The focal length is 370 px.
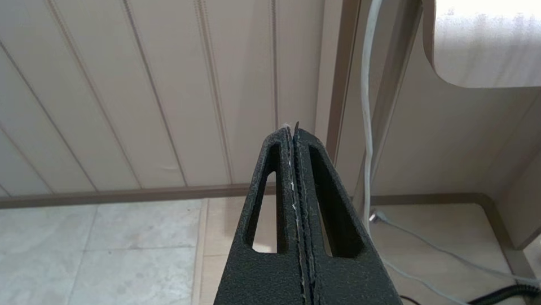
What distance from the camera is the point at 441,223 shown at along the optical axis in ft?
3.391

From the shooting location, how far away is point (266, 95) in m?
0.844

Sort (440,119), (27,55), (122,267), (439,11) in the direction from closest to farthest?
(439,11)
(27,55)
(440,119)
(122,267)

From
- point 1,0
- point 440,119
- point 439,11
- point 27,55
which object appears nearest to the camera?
point 439,11

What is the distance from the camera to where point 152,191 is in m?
1.096

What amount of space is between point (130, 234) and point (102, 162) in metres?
0.212

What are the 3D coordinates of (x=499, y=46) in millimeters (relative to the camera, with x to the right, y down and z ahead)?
(152, -70, 252)

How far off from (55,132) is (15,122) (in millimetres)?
88

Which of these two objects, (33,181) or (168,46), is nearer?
(168,46)

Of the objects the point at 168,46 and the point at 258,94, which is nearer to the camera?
the point at 168,46

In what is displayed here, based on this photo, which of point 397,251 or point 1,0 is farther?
point 397,251

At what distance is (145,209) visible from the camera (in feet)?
3.563

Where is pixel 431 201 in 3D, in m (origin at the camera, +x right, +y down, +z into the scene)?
(0.460, 0.141, 1.077)

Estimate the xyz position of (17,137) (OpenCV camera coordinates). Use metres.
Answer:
(-0.621, -0.037, 0.906)

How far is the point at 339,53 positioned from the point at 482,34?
413mm

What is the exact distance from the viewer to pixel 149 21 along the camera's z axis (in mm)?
693

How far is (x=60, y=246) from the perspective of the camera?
1014mm

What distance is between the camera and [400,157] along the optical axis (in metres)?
0.947

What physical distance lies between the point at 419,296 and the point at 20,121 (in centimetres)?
103.8

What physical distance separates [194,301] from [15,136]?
1.955ft

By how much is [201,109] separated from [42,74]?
336 millimetres

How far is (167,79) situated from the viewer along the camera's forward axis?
797mm

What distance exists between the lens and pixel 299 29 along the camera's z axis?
0.720m
